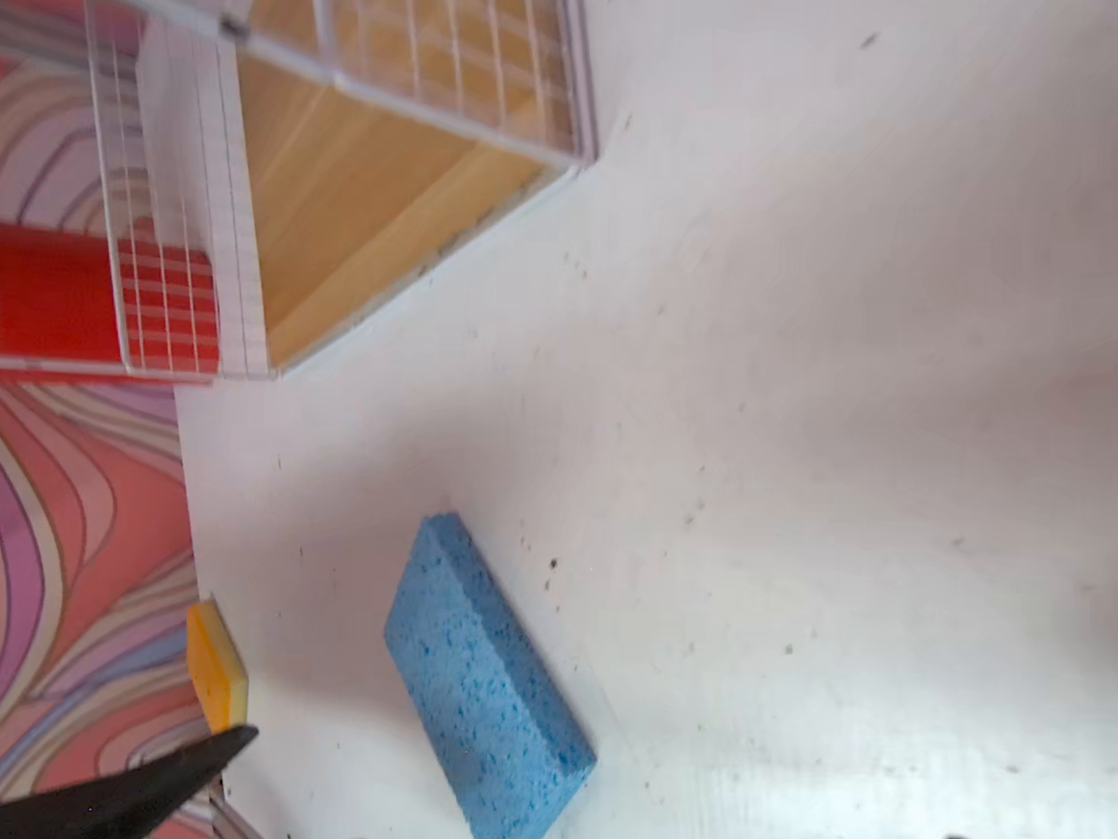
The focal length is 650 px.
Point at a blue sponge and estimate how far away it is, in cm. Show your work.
Location: (504, 733)
Endpoints: (416, 538), (549, 829)
Size in pixels = sqrt((549 - 416)^2 + (829 - 538)^2) = 320 px
Actual size: about 12.4 cm
Depth = focal length * actual size / size in pixels = 650 * 12.4 / 320 = 25.2 cm
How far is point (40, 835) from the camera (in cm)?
19.1
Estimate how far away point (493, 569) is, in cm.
27.0
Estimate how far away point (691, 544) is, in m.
0.191
